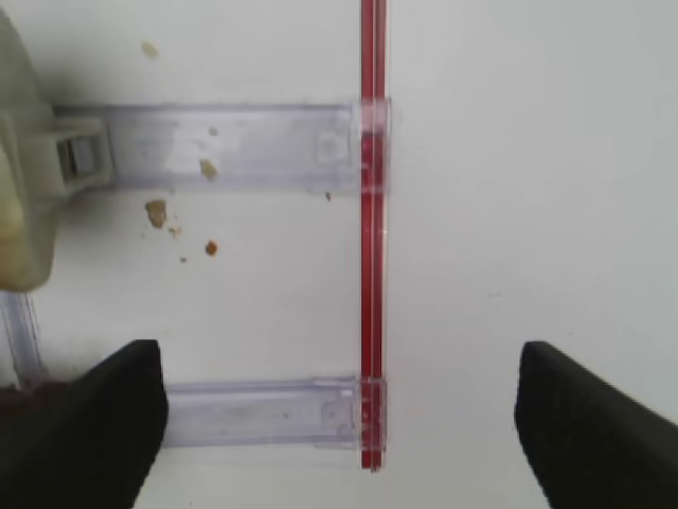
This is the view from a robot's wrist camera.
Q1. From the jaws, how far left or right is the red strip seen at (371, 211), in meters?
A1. Approximately 0.014m to the right.

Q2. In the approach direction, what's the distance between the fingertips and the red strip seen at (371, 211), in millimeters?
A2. The red strip seen at (371, 211) is 120mm ahead.

